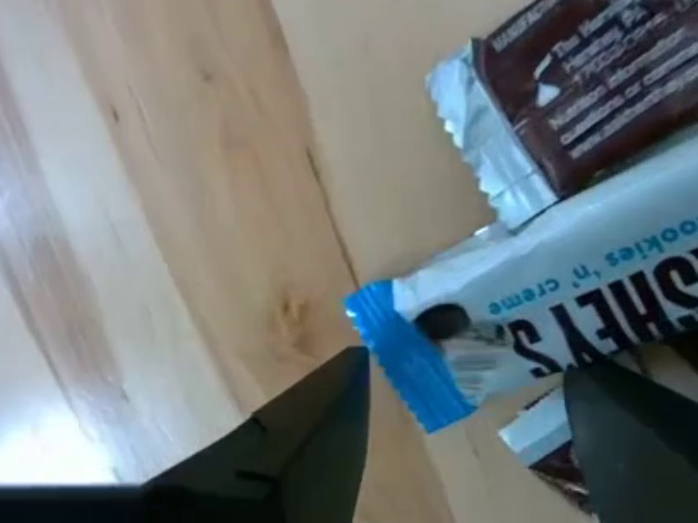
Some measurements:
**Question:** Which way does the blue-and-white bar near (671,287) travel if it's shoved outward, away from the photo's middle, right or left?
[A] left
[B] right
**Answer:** B

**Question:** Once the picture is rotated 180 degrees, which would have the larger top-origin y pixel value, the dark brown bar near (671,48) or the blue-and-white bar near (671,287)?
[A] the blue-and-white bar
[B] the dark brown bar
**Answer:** B

